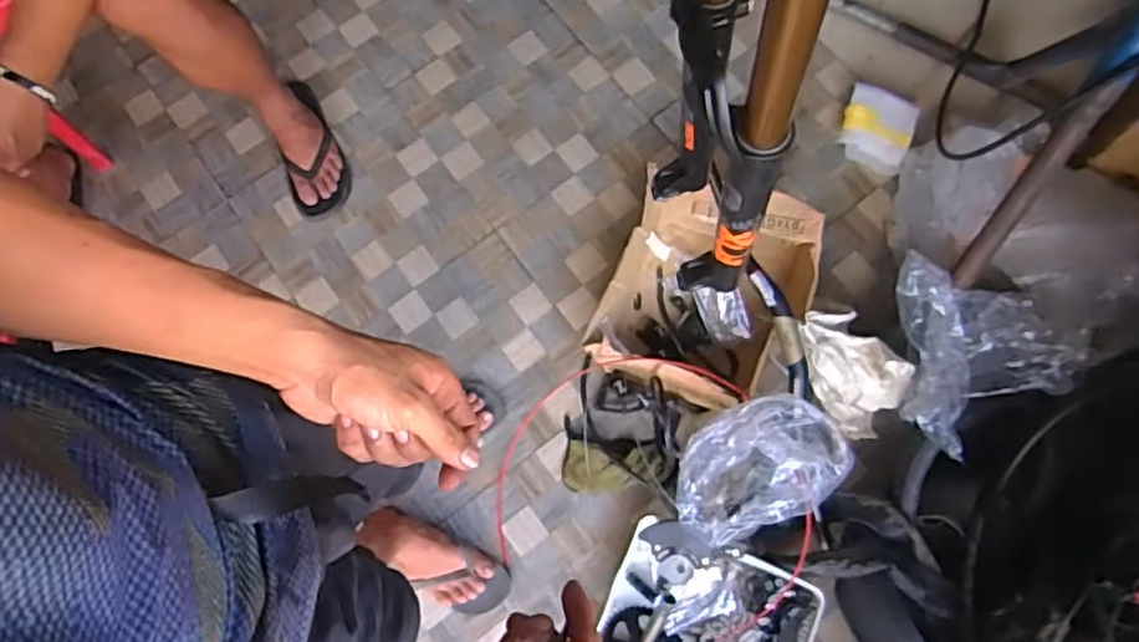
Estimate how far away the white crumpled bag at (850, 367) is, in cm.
130.1
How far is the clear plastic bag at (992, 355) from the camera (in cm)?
118.6
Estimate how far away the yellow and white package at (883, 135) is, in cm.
146.7
